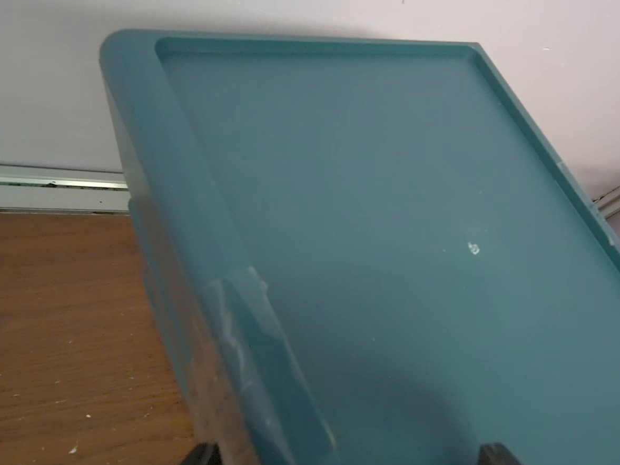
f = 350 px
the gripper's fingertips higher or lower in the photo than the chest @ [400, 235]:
lower
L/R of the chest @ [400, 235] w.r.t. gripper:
right
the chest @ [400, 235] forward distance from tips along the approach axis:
5.1 cm
